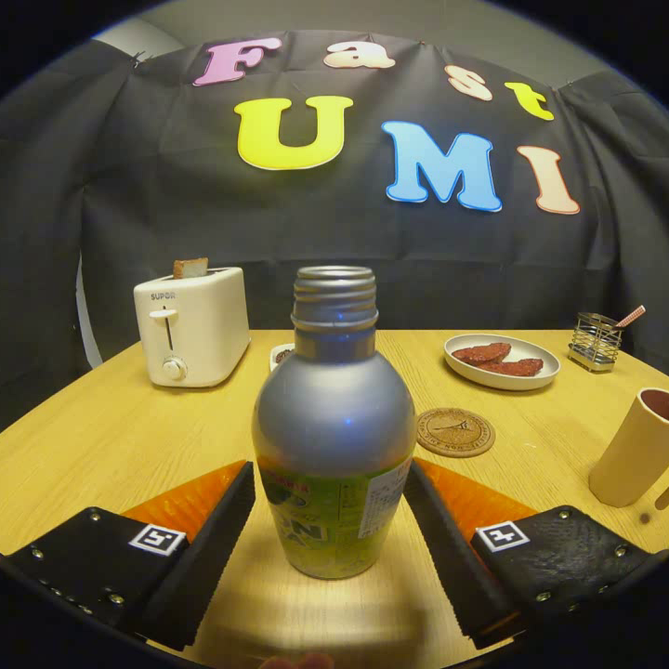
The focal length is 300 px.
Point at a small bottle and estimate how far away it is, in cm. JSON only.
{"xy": [334, 410], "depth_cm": 8.8}
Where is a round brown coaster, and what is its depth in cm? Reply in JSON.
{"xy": [454, 433], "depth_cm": 25.2}
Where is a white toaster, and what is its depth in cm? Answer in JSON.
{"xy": [190, 309], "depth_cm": 30.8}
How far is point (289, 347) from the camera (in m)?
0.473
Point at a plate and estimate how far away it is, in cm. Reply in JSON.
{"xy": [525, 349], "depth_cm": 44.7}
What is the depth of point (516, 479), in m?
0.189
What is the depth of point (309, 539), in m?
0.104
